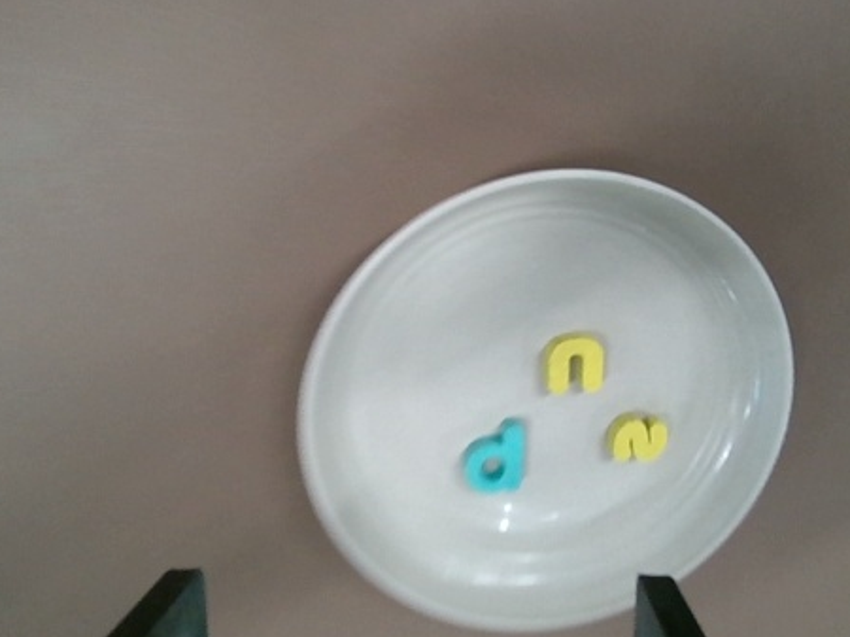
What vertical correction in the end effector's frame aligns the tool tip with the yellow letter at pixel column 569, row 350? up by 1.3 inches
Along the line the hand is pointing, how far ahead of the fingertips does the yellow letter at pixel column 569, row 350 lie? about 5.4 inches
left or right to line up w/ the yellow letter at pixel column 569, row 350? right
